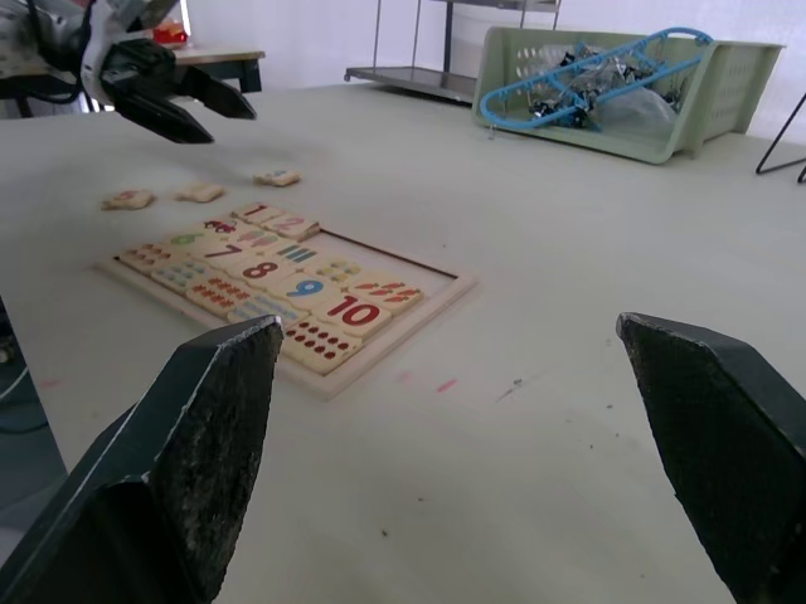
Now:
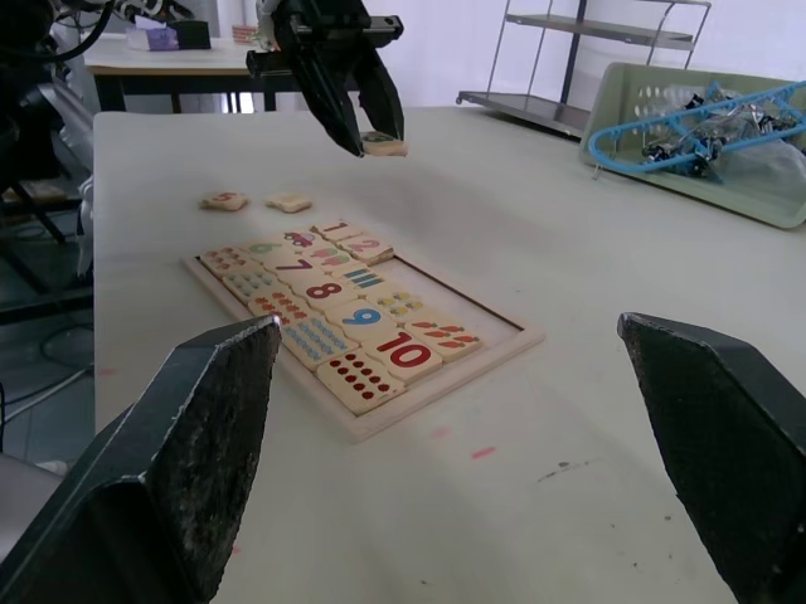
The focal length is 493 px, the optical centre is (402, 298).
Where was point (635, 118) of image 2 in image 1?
[518, 79]
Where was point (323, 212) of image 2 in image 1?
[237, 197]
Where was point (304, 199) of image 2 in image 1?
[214, 187]
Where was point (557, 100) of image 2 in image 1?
[440, 68]
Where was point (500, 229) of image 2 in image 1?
[415, 193]
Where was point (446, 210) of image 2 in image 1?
[360, 182]
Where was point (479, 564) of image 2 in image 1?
[465, 475]
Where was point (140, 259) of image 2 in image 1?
[51, 269]
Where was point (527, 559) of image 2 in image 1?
[505, 463]
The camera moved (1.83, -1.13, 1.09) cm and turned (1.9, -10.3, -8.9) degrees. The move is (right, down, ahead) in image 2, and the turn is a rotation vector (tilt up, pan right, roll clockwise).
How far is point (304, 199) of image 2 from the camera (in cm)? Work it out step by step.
Match in image 1: (214, 187)
Lens distortion: small
With the camera's turn undone = (214, 187) rotated by (-1.9, 10.3, 8.9) degrees = (327, 189)
Parallax in x = 327 − 304 = 23 px
Pixels from centre = 327 − 402 = -75 px
Depth = (focal length × move right − pixels from centre × move ahead) ÷ parallax = (493 × 1.83 − (-75) × 1.09) ÷ 23 = (902.19 − (-81.75)) ÷ 23 = 983.94 ÷ 23 = 42.8 cm
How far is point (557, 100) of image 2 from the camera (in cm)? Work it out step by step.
Match in image 1: (440, 68)
Lens distortion: small
With the camera's turn undone = (440, 68) rotated by (-1.9, 10.3, 8.9) degrees = (565, 95)
Parallax in x = 565 − 557 = 8 px, too small to triangulate
Depth by eye ≈ 101.7 cm
